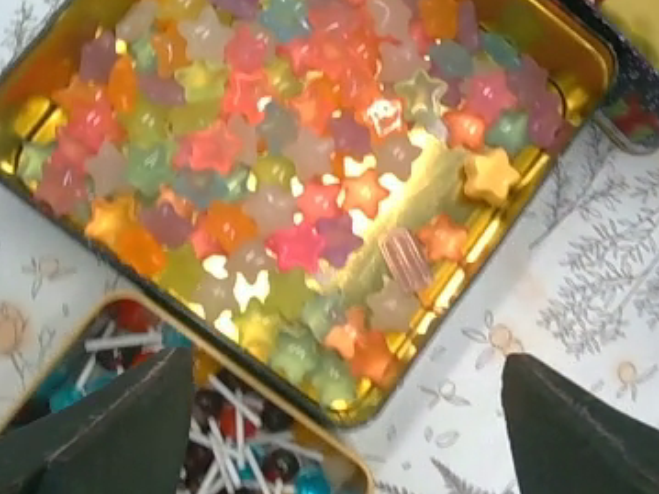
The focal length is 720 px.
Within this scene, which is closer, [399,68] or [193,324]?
[193,324]

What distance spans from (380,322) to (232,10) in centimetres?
13.7

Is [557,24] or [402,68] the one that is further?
[402,68]

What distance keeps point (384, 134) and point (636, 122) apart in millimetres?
102

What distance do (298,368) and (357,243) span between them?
5.5 centimetres

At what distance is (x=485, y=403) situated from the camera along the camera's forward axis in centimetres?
29.7

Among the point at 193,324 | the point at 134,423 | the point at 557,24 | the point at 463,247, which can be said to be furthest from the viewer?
the point at 463,247

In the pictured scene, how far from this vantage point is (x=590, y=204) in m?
0.310

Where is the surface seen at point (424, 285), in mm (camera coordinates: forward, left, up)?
(290, -39, -16)

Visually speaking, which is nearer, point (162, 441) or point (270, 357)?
point (162, 441)

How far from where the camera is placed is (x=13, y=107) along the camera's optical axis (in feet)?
0.878

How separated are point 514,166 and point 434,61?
0.054 m

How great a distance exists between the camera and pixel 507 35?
299mm

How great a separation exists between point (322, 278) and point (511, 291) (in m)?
0.082

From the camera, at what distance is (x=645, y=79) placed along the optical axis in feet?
0.868

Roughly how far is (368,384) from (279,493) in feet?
0.175

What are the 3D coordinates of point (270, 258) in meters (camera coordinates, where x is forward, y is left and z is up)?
(0.284, 0.023, -0.005)

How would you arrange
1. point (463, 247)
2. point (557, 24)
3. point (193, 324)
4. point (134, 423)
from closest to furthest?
point (134, 423) < point (193, 324) < point (557, 24) < point (463, 247)

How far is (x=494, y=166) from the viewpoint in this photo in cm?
28.9

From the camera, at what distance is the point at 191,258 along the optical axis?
0.281 metres

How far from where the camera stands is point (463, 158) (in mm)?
296

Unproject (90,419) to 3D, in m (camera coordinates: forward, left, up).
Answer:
(0.102, 0.034, -0.024)

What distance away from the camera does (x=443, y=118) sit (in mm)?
296
